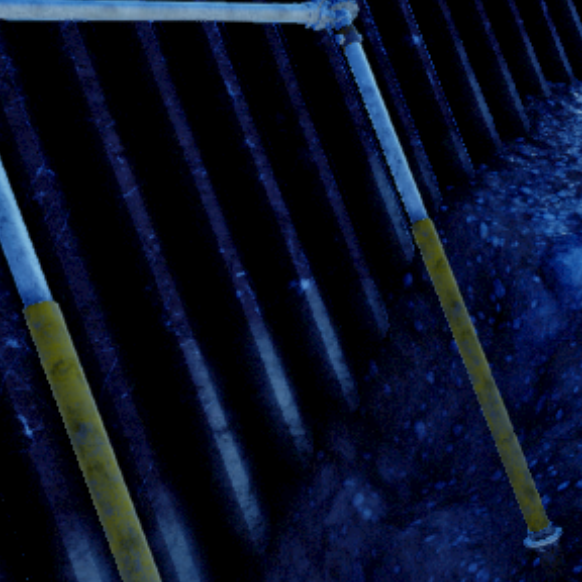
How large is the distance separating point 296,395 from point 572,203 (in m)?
2.80

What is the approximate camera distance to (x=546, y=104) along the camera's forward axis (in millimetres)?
6632

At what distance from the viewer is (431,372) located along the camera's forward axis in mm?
4697

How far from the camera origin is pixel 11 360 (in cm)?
419

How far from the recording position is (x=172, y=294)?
4638 millimetres

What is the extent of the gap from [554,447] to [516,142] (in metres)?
3.84

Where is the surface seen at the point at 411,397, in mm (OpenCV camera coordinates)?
(902, 791, 4659)

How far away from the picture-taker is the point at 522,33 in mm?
6862

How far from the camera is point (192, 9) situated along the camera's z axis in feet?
8.83

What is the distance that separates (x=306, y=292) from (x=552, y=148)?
117 inches

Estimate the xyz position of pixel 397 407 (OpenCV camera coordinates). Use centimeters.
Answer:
(80, 87, 469)

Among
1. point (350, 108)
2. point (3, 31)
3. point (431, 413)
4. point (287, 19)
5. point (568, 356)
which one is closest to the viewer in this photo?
point (287, 19)

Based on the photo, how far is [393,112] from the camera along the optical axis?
19.3 ft

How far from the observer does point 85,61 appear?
16.3 feet

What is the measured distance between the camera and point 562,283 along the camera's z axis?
4418mm

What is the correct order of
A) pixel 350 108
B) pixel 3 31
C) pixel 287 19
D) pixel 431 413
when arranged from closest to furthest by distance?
1. pixel 287 19
2. pixel 431 413
3. pixel 3 31
4. pixel 350 108

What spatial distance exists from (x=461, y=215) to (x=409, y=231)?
48 centimetres

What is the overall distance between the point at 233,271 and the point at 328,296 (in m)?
0.80

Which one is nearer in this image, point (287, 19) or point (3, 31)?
point (287, 19)

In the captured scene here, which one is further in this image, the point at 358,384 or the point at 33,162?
the point at 358,384

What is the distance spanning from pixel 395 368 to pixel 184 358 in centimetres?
153

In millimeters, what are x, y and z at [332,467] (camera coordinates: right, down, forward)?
(305, 1238, 4446)

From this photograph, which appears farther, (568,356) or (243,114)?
(243,114)
